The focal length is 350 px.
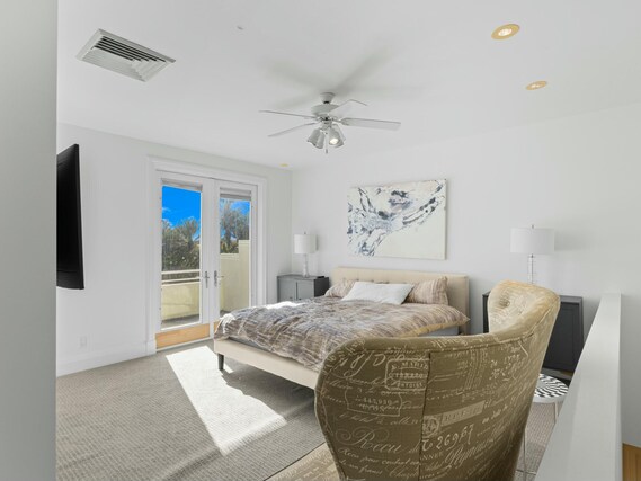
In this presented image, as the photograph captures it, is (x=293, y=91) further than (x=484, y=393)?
Yes

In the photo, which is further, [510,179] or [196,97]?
[510,179]

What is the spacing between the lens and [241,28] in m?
2.02

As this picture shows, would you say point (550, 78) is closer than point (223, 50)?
No

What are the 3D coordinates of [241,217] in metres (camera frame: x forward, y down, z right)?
(5.42, -0.35, -1.22)

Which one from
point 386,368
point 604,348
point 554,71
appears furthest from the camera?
point 554,71

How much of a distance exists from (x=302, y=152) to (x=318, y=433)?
11.2 ft

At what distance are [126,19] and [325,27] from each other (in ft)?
3.58

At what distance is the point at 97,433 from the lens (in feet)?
8.32

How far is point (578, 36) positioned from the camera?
213cm

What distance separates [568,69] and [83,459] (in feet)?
13.7

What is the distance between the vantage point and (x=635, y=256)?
10.5 feet

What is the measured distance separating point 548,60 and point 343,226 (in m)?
3.39

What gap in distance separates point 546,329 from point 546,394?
4.57ft

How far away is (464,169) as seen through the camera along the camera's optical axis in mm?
4249

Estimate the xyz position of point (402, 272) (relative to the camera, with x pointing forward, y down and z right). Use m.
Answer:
(4.70, 0.41, 1.08)

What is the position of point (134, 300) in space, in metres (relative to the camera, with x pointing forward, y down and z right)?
(4.15, 0.71, -2.22)

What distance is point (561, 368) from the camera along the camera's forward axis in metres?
3.26

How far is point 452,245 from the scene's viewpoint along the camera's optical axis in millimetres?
4351

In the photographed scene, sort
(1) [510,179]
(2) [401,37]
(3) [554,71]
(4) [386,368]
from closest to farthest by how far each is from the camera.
1. (4) [386,368]
2. (2) [401,37]
3. (3) [554,71]
4. (1) [510,179]

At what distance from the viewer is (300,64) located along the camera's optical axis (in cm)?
242

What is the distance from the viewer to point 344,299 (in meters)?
4.48

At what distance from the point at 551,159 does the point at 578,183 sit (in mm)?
344
